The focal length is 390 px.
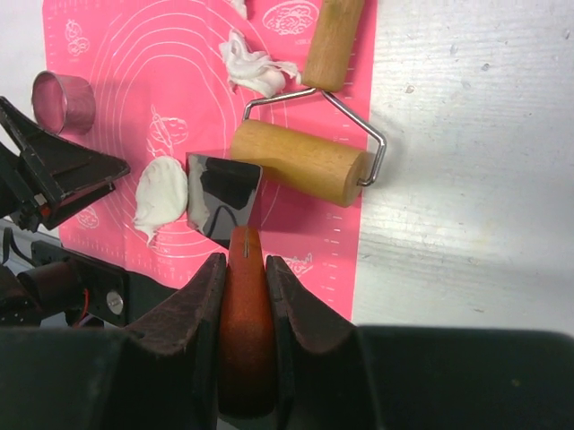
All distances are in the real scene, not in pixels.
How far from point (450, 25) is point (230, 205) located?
6.94 inches

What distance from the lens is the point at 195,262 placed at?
1.242 feet

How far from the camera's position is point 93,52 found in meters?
0.398

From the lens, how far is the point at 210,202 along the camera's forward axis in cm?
28.4

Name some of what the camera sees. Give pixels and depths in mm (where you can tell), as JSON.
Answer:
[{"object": "pink mat", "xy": [136, 72], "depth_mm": 371}, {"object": "ring cutter", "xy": [62, 100]}, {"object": "dumpling wrapper", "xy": [161, 192], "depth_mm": 374}, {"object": "rolling pin", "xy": [298, 161], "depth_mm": 259}, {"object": "scraper", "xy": [224, 198], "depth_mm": 273}]

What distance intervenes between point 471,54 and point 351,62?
0.074 metres

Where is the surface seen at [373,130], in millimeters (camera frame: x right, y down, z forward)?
(58, -57, 269)

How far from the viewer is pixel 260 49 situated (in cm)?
30.3

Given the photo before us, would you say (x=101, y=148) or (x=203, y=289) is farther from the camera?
(x=101, y=148)

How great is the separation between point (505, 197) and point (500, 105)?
0.178ft

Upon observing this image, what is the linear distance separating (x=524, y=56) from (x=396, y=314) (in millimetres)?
180

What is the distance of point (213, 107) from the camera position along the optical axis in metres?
0.333

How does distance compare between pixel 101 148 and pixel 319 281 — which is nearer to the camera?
pixel 319 281

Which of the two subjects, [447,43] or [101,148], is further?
[101,148]

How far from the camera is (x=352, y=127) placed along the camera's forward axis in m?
0.280

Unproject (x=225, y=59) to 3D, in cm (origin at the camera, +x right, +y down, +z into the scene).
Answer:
(-4.8, -12.1, 29.9)

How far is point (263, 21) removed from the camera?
11.70 inches

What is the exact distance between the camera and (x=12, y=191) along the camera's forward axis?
0.300m
